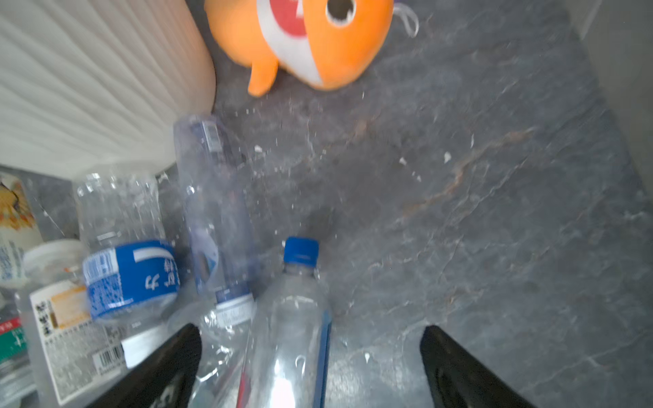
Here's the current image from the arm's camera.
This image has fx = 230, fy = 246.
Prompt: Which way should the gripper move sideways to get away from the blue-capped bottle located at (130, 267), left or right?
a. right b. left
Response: a. right

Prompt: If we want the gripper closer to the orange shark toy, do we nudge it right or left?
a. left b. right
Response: b. right

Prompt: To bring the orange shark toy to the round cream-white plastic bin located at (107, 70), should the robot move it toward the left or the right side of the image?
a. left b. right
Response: a. left

